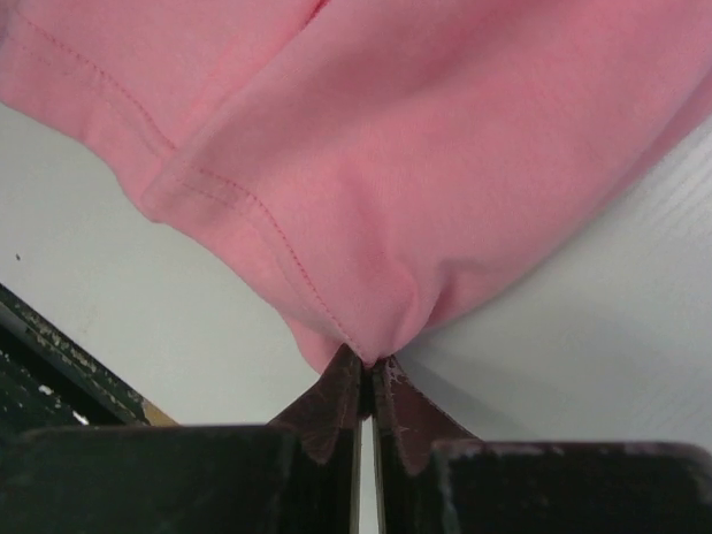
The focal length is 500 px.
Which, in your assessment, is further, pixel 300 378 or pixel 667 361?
pixel 300 378

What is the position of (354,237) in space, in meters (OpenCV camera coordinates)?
(0.000, -0.008, 0.129)

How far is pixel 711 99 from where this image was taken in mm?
101

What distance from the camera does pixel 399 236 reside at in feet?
0.416

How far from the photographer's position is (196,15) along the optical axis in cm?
13.6

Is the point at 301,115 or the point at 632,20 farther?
the point at 301,115

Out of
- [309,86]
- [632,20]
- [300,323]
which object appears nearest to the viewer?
[632,20]

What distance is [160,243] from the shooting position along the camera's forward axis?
0.169m

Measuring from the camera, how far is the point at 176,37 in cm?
13.9

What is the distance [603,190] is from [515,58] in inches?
1.40

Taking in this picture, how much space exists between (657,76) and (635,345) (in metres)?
0.065

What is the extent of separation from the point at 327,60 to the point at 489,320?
3.10 inches

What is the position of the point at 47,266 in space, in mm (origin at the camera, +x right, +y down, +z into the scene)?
(-117, 0, 192)

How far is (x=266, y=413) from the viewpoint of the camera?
0.176 m

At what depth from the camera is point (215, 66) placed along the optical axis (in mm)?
137

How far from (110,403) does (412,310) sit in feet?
0.479

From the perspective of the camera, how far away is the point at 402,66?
11.7 cm

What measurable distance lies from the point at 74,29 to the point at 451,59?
0.113 m

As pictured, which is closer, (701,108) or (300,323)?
(701,108)

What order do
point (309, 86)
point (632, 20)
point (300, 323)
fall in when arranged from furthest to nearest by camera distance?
point (300, 323), point (309, 86), point (632, 20)

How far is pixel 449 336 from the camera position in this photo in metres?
0.142

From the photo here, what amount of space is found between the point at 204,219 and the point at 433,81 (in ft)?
0.250

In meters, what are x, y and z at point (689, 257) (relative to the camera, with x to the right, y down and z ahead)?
(0.078, -0.002, 0.112)
